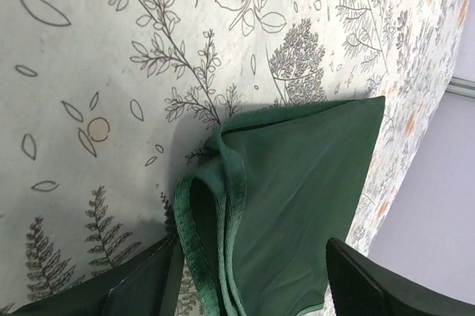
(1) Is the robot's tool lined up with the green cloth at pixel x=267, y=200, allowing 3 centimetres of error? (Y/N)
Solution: Y.
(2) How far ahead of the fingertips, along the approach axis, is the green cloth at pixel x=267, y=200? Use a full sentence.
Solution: In the pointing direction, the distance still to close between the jaws and the green cloth at pixel x=267, y=200 is 0.036 metres.
